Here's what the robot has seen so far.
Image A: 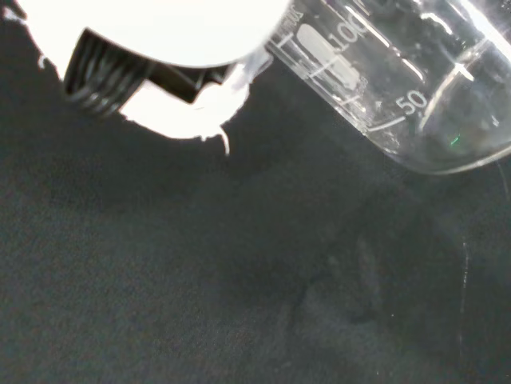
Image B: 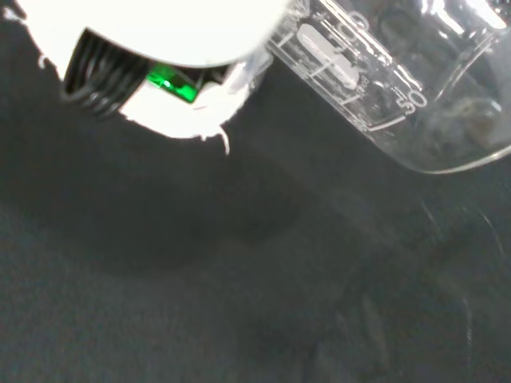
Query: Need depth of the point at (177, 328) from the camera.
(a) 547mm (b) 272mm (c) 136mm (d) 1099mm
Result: b
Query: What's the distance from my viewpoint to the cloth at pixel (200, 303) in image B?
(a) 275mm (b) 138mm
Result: a
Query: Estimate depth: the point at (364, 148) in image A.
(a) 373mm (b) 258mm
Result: b
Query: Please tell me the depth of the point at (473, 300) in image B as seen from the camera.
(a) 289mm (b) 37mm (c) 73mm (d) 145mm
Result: a
